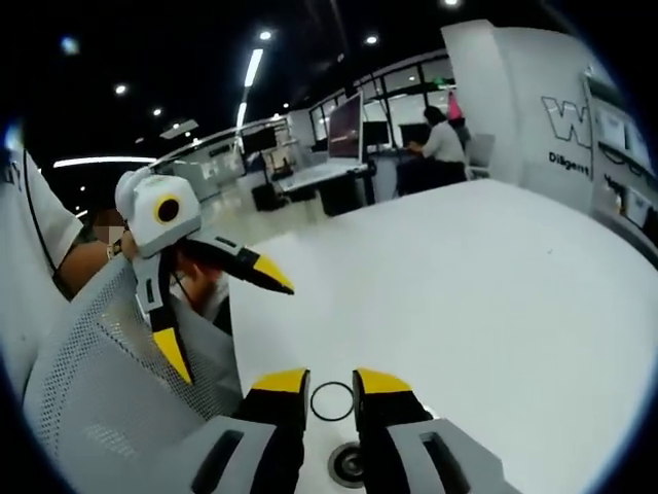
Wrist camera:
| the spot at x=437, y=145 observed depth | 1.617 m |
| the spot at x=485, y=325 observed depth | 0.211 m |
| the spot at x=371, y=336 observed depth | 0.243 m |
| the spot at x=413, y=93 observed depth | 2.655 m |
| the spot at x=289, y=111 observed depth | 4.263 m |
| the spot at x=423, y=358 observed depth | 0.202 m |
